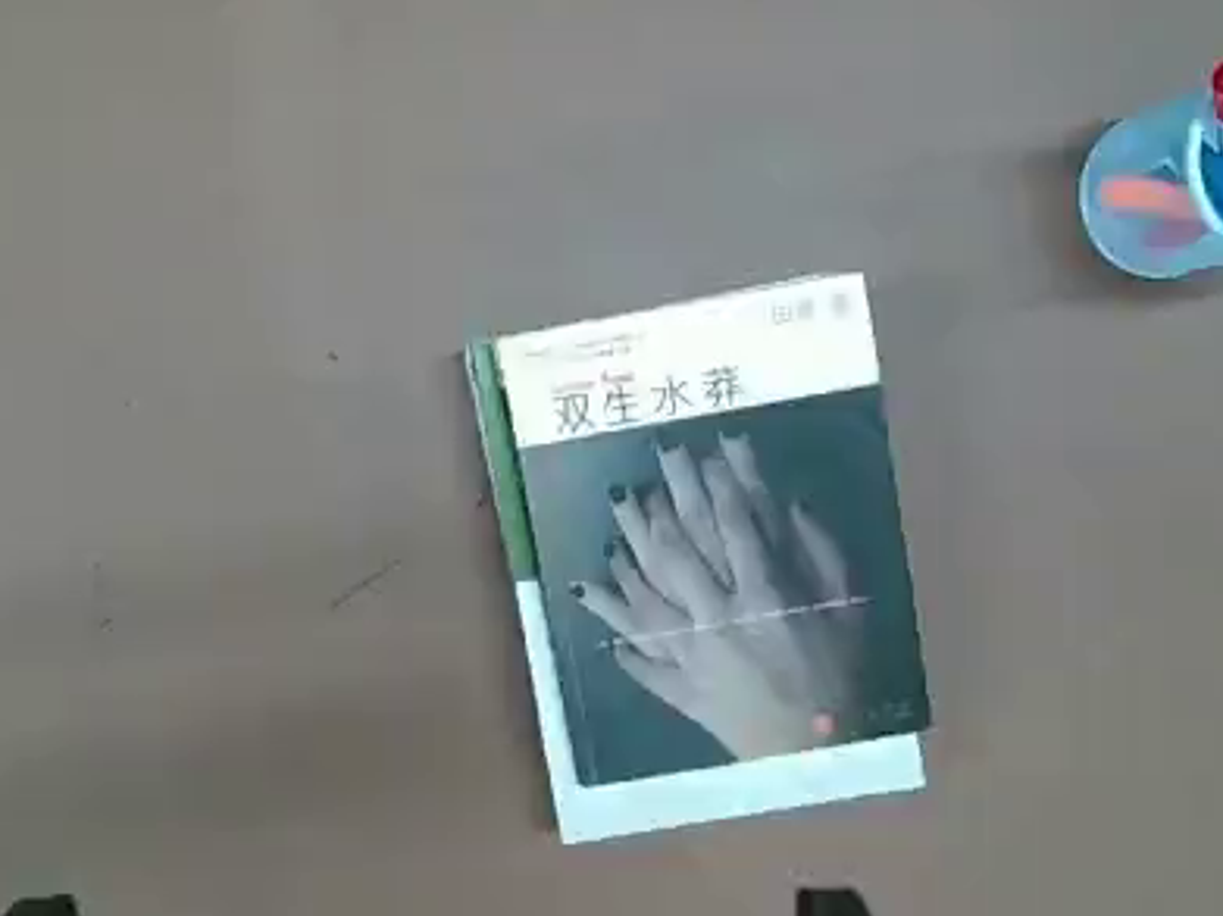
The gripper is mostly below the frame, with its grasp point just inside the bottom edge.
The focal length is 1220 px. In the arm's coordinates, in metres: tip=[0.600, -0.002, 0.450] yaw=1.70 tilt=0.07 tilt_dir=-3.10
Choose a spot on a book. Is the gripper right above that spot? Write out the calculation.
Book: at (689, 470)
Where the gripper would land: (498, 543)
Error right in the picture ~ 0.087 m
Error up in the picture ~ 0.037 m
Picture right, in the arm's axes = (cos(yaw), sin(yaw)) = (cos(1.70), sin(1.70)) = (-0.129, 0.992)
Picture up, in the arm's axes = (-sin(yaw), cos(yaw)) = (-0.992, -0.129)
Move = error right * picture right + error up * picture up = 0.087 * (-0.129, 0.992) + 0.037 * (-0.992, -0.129) = (-0.048, 0.082) m
Goal = tip + move = (0.600, -0.002) + (-0.048, 0.082) = (0.552, 0.080) m
Length of the move = sqrt((-0.048)**2 + 0.082**2) = 0.095 m
Lined up (within 0.02 m)? 0.095 >= 0.02, so no
